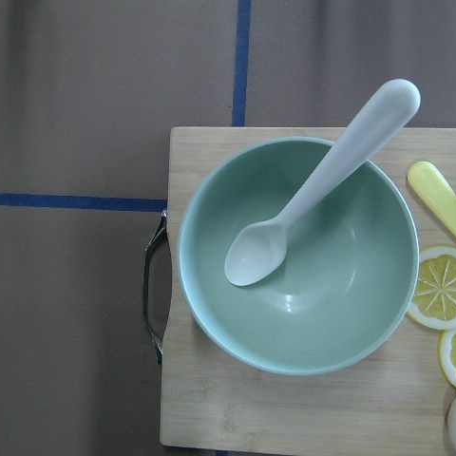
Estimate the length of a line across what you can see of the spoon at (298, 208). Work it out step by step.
Physical span ≈ 16.0 cm
Edge pixels: (229, 279), (416, 87)
Apparent span = √((416 − 229)² + (279 − 87)²) = 268 px
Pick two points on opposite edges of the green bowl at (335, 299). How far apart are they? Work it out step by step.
Physical span ≈ 13.4 cm
Edge pixels: (298, 138), (298, 374)
Apparent span = 374 − 138 = 236 px
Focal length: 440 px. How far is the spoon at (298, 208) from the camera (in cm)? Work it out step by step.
Depth = focal length × physical span / apparent span = 440 × 16.0 / 268 = 26.3 cm
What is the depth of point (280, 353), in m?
0.265
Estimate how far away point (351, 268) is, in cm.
28.4
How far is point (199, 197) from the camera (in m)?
0.263
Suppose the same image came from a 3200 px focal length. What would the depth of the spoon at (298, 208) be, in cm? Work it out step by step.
Depth = focal length × physical span / apparent span = 3200 × 16.0 / 268 = 191.0 cm
